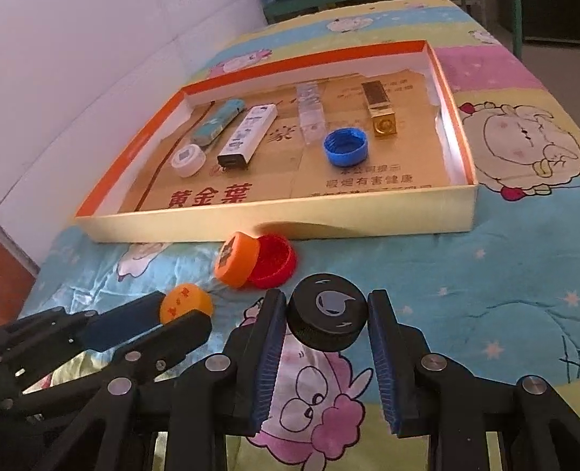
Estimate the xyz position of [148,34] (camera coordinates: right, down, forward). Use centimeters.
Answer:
(-24.3, -31.9, 43.7)

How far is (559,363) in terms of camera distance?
0.100 meters

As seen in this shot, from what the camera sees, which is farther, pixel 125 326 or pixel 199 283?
pixel 199 283

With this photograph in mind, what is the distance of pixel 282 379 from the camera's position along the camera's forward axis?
0.143m

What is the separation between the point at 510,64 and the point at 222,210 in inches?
13.02

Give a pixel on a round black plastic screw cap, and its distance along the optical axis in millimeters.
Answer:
(328, 318), 117 millimeters

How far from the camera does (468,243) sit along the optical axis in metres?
0.155

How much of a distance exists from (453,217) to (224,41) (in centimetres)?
70.8

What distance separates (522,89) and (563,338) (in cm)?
23.8

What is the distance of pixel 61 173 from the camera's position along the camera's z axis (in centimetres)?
31.9

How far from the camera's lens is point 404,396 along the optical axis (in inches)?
2.75

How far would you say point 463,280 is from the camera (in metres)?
0.144

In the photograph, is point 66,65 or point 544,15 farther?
point 544,15

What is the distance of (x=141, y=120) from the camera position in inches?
17.44

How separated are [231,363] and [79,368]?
0.567 ft

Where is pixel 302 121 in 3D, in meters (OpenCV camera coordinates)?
(0.008, -0.086, 0.242)

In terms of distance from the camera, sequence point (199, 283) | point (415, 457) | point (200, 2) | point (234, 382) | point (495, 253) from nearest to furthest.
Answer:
point (234, 382) < point (415, 457) < point (495, 253) < point (199, 283) < point (200, 2)

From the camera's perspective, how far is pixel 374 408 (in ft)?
0.399
